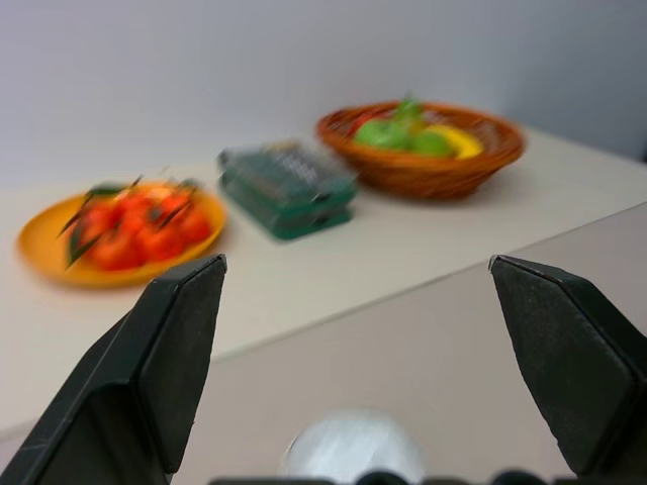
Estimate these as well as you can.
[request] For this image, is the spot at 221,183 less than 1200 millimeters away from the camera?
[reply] yep
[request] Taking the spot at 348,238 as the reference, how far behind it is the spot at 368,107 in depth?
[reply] approximately 227 millimeters
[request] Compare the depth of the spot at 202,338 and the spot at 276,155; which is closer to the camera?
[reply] the spot at 202,338
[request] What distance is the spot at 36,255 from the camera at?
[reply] approximately 368 millimeters
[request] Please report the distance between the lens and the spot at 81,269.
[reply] approximately 350 millimeters
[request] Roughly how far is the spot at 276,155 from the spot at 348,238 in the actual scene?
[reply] approximately 153 millimeters
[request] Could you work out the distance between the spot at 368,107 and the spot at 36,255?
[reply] approximately 515 millimeters
